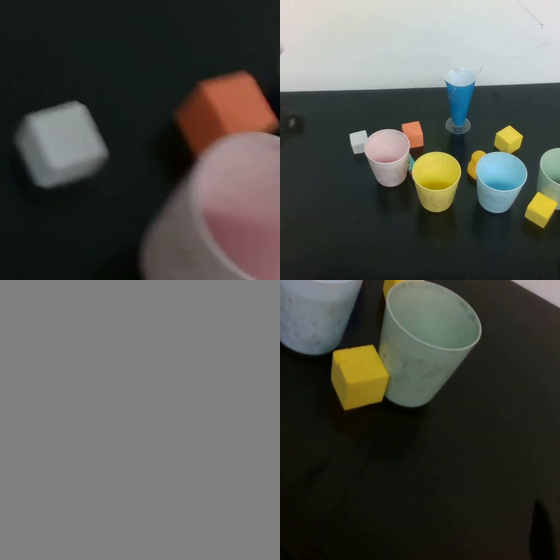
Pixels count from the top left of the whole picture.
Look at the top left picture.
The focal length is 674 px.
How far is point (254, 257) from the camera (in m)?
0.346
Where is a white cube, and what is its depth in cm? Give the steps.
Location: (61, 142)
Opposite edges: (22, 162), (96, 127)
Size in the image = √((96 - 22)² + (162 - 127)²) = 82 px
Real size ≈ 4.8 cm
Depth = focal length × real size / size in the image = 674 × 4.8 / 82 = 39.5 cm
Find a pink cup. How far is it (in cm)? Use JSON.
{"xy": [251, 224], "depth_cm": 34.8}
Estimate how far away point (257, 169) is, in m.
0.328
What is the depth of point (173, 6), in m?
0.490
